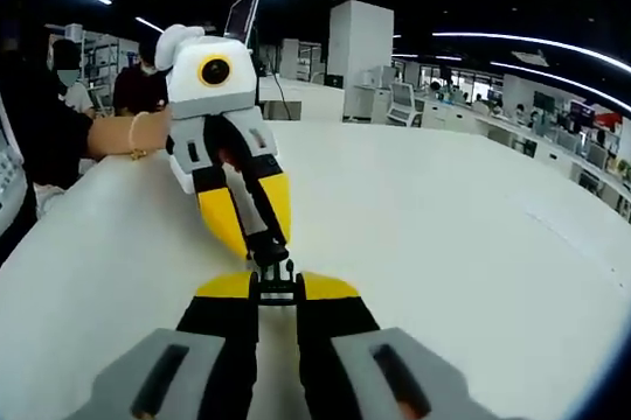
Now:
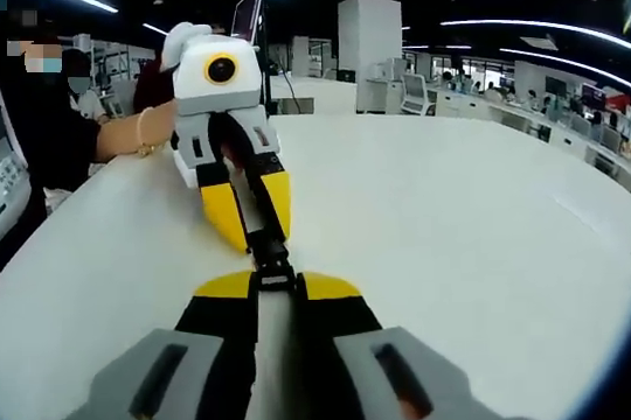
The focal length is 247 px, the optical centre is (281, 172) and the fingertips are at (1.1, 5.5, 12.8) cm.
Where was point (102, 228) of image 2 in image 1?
[98, 231]
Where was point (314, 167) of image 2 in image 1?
[310, 172]
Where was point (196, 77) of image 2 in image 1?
[190, 79]
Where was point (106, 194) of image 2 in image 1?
[100, 194]
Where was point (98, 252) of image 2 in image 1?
[95, 257]
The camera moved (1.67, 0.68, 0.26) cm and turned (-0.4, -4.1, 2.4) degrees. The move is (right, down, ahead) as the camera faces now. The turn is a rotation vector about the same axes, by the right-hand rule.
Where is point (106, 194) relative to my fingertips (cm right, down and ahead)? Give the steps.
Match in image 1: (100, 194)
Lens distortion: too large to triangulate
Estimated depth ≈ 25.3 cm
Right of the camera ≈ -21.9 cm
Down from the camera ≈ 2.7 cm
Offset = (right, down, depth) - fingertips = (-21.9, 2.7, 25.3) - (1.1, 5.5, 12.8) = (-23.0, -2.8, 12.5) cm
Between the fingers? no
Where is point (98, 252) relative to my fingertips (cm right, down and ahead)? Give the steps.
Match in image 1: (95, 257)
Lens distortion: significant, but it mostly cancels in the depth
Corrected for the turn = (95, 257) rotated by (0.4, 4.1, -2.4) degrees = (125, 258)
Parallax in x = 125 - 98 = 27 px
Pixels from centre = 125 - 281 = -156 px
Depth = (focal length × move right - pixels from centre × move ahead) / parallax = (247 × 1.67 - (-156) × 0.26) / 27 = (412.49 - (-40.56)) / 27 = 453.05 / 27 = 16.8 cm
Right of the camera ≈ -16.3 cm
Down from the camera ≈ 7.2 cm
Offset = (right, down, depth) - fingertips = (-16.3, 7.2, 16.8) - (1.1, 5.5, 12.8) = (-17.4, 1.7, 4.0) cm
Between the fingers? no
